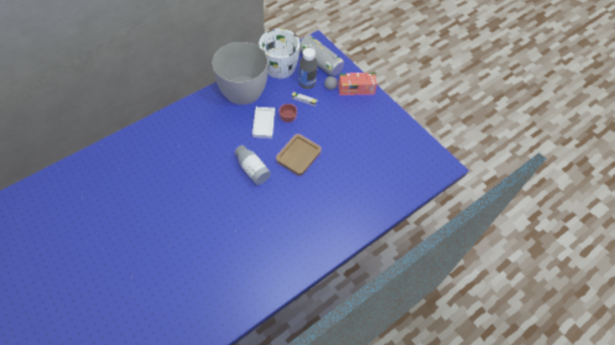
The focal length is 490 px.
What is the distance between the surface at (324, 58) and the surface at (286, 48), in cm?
around 11.9 cm

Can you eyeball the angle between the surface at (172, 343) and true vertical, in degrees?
around 90°

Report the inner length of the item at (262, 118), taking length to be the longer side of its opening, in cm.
around 8.0 cm

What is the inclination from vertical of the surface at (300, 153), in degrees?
around 90°

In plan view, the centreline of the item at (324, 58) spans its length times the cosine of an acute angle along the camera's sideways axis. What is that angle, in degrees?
around 47°

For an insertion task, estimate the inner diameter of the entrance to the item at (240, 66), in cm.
around 13.7 cm

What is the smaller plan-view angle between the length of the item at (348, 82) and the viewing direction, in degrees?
around 82°

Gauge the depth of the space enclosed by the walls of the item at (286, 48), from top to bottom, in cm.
around 8.4 cm

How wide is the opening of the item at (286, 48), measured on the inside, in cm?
around 9.9 cm

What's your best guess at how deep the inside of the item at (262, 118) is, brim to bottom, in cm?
around 1.0 cm

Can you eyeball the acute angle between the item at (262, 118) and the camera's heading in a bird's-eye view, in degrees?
around 2°

